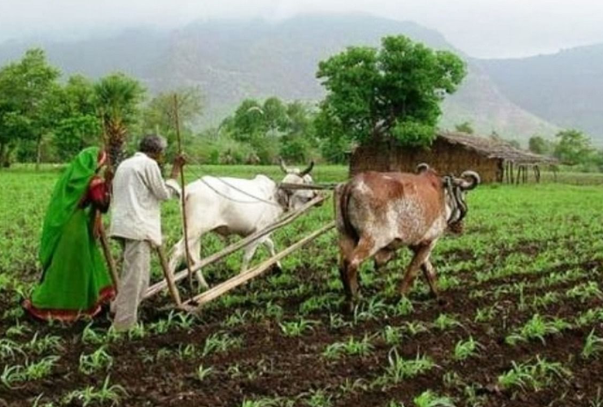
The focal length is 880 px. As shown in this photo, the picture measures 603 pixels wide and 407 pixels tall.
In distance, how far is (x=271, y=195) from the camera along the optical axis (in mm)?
9881

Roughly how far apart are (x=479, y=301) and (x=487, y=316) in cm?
80

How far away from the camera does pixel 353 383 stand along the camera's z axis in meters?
5.69

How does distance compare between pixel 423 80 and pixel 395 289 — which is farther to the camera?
pixel 423 80

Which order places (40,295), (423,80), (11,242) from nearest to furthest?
(40,295) → (11,242) → (423,80)

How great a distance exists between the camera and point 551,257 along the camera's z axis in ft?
38.7

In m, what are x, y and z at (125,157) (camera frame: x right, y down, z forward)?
(-1.56, -0.40, 7.78)

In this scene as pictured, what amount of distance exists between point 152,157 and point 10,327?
1850mm

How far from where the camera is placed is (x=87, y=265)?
741 cm

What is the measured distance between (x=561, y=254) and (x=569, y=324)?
16.7 ft

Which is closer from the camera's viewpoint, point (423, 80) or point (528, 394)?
point (528, 394)

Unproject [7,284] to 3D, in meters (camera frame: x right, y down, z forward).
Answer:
(-3.10, 0.86, 9.27)

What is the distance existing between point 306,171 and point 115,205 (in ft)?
10.8

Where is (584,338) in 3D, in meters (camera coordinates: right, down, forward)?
(2.21, 1.06, 6.90)

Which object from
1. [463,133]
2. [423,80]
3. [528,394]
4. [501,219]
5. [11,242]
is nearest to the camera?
[528,394]

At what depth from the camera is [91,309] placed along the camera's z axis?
7.49 meters

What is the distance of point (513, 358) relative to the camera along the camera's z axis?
251 inches

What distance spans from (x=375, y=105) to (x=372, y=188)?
29724 millimetres

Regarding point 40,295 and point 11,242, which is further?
point 11,242

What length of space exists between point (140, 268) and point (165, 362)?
108cm

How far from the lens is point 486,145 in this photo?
128 feet

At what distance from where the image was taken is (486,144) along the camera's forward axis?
39373mm

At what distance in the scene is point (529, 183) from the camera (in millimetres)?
40604
